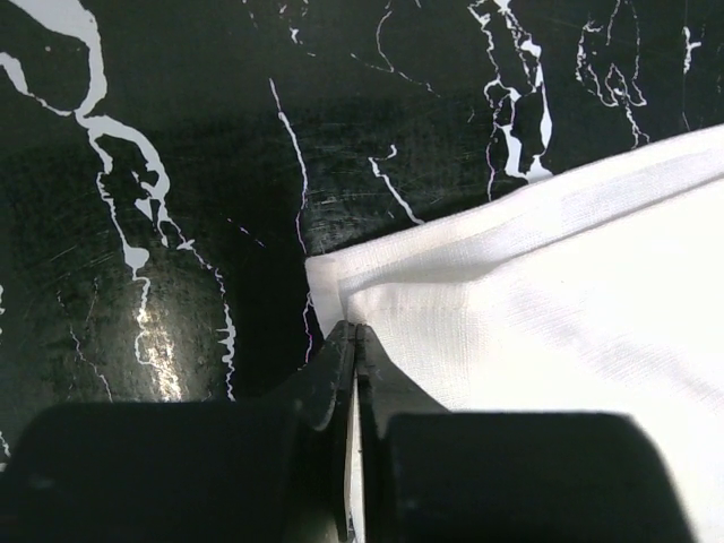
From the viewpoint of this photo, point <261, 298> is 0.15 meters away.
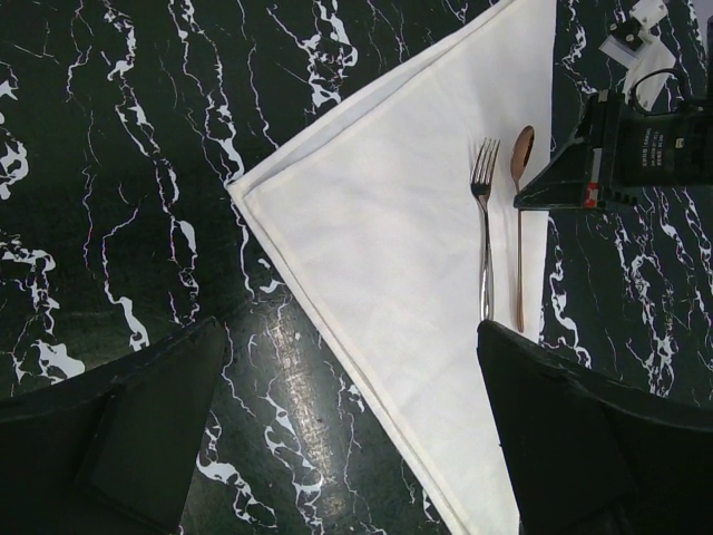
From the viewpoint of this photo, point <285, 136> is 0.38 meters away.
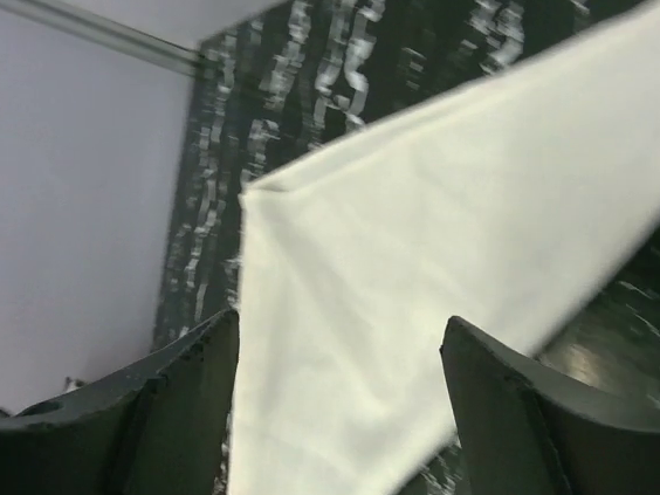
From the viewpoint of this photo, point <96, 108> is 0.65 meters away.
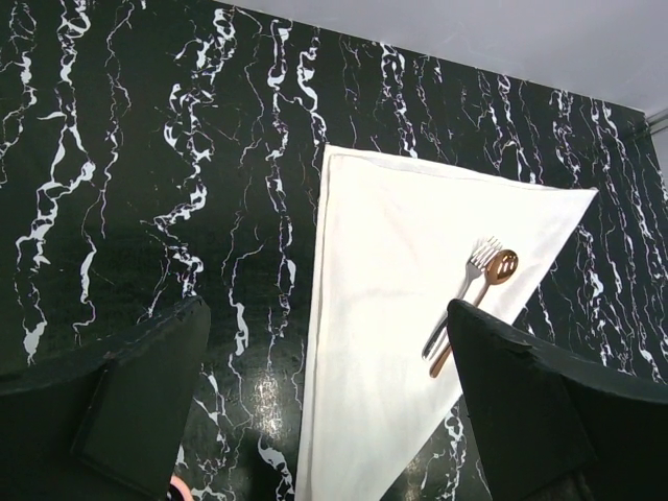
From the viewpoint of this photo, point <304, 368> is 0.43 meters away.
